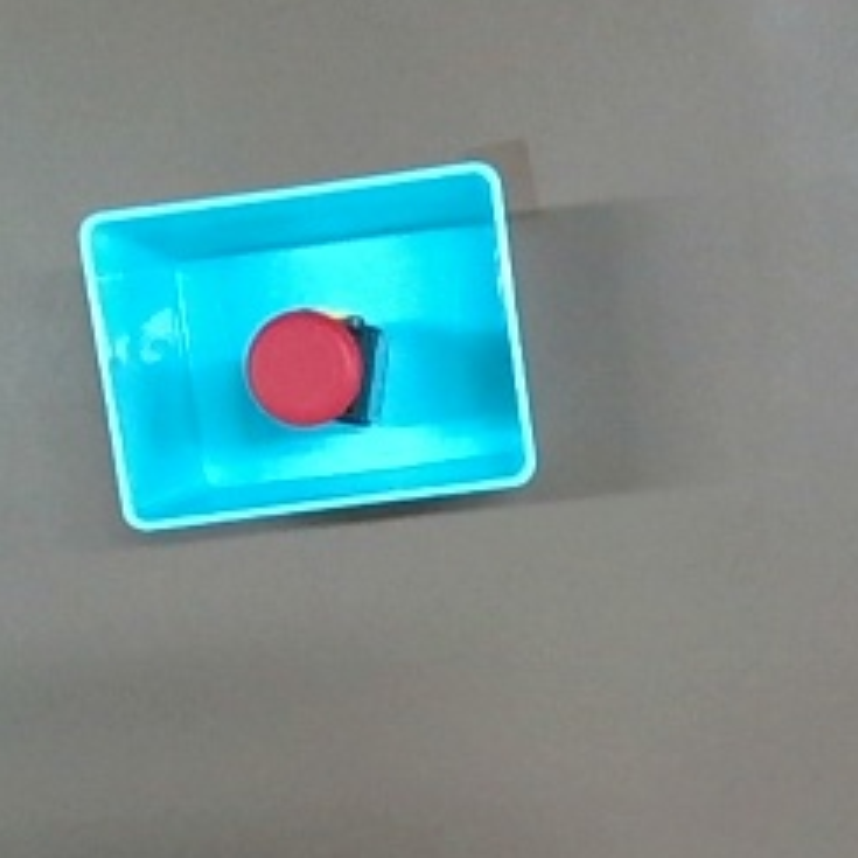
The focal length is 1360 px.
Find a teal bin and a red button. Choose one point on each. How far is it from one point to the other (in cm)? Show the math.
Teal bin: pixel (218, 285), depth ~ 52.3 cm
Red button: pixel (302, 362), depth ~ 44.7 cm
Gap across the image ~ 6.3 cm
Depth gap = 52.3 - 44.7 = 7.6 cm
Straight-line distance = sqrt(gap across the image**2 + depth gap**2) = sqrt(6.3**2 + 7.6**2) = 9.9 cm
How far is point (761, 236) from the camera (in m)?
0.516
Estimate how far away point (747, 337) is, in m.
0.521
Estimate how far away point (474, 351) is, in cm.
52.4
